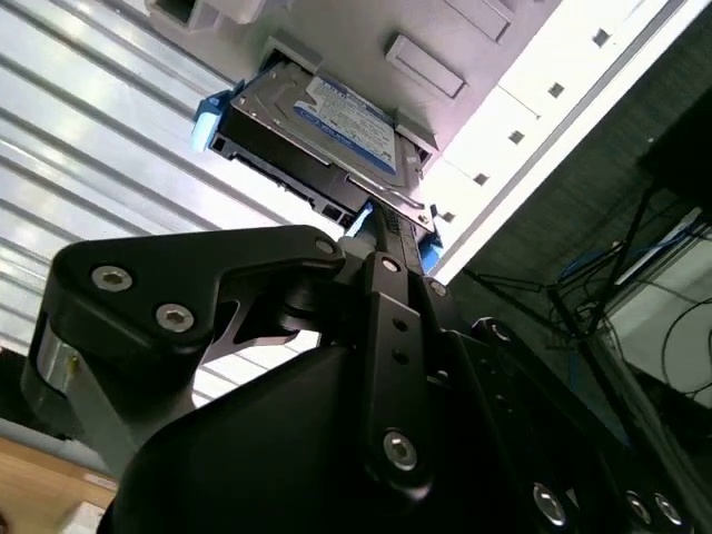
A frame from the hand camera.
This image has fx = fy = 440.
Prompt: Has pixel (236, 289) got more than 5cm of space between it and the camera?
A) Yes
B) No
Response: A)

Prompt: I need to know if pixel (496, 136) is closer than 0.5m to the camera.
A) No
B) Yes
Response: B)

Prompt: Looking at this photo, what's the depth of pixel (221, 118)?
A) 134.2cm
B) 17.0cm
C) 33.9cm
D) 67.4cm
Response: B)

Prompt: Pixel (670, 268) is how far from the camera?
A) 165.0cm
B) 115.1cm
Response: B)

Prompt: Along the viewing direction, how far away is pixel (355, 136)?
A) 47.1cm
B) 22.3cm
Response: B)

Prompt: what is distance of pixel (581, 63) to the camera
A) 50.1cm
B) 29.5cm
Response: B)

